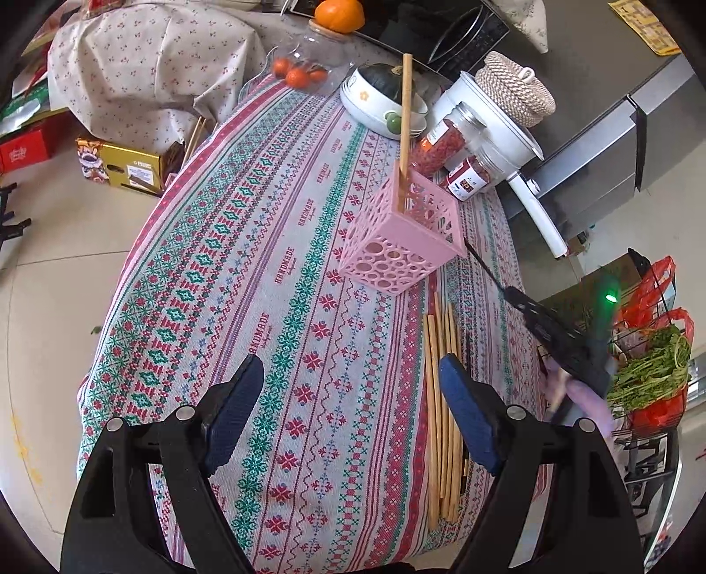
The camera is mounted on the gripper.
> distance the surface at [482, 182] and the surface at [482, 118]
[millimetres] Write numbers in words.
One hundred twenty-two millimetres
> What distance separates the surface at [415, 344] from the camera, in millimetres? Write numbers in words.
Two hundred seventy-seven millimetres
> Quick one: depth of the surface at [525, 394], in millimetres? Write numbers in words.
Three hundred thirty-five millimetres
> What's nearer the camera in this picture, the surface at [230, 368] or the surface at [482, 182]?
The surface at [230, 368]
